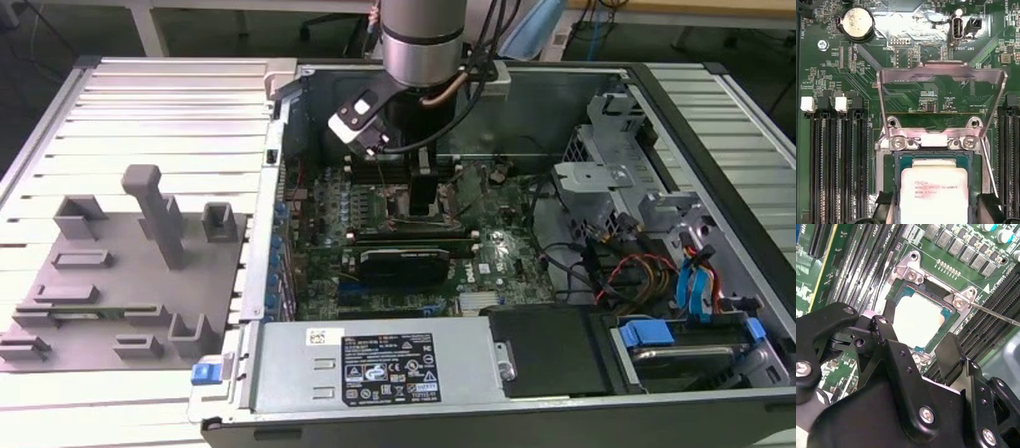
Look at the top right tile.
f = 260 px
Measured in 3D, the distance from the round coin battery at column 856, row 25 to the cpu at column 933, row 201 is 12.7 centimetres.
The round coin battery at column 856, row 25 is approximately 2.4 centimetres in width.
